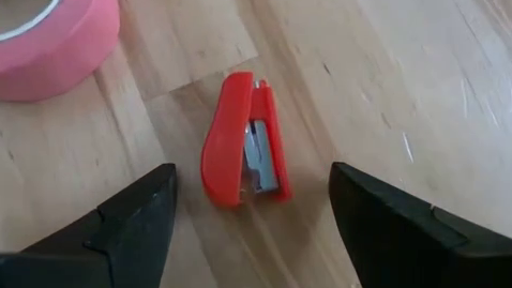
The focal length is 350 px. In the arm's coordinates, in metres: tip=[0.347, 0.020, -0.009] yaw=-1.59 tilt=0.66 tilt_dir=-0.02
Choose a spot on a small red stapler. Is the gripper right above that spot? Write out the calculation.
Small red stapler: pixel (243, 141)
Where the gripper would land: (257, 176)
Error right in the picture ~ -0.004 m
Error up in the picture ~ 0.009 m
Picture right, in the arm's axes = (cos(yaw), sin(yaw)) = (cos(-1.59), sin(-1.59)) = (-0.019, -1.000)
Picture up, in the arm's axes = (-sin(yaw), cos(yaw)) = (1.000, -0.019)
Move = error right * picture right + error up * picture up = -0.004 * (-0.019, -1.000) + 0.009 * (1.000, -0.019) = (0.009, 0.004) m
Target = tip + move = (0.347, 0.020) + (0.009, 0.004) = (0.356, 0.024) m
Length of the move = sqrt(0.009**2 + 0.004**2) = 0.010 m
Lined up (within 0.02 m)? 0.010 < 0.02, so yes
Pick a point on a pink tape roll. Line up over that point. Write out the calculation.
Pink tape roll: pixel (2, 5)
Where the gripper would land: (257, 176)
Error right in the picture ~ -0.094 m
Error up in the picture ~ 0.063 m
Picture right, in the arm's axes = (cos(yaw), sin(yaw)) = (cos(-1.59), sin(-1.59)) = (-0.019, -1.000)
Picture up, in the arm's axes = (-sin(yaw), cos(yaw)) = (1.000, -0.019)
Move = error right * picture right + error up * picture up = -0.094 * (-0.019, -1.000) + 0.063 * (1.000, -0.019) = (0.065, 0.093) m
Target = tip + move = (0.347, 0.020) + (0.065, 0.093) = (0.412, 0.113) m
Length of the move = sqrt(0.065**2 + 0.093**2) = 0.113 m
Lined up before moving (within 0.02 m)? 0.113 >= 0.02, so no
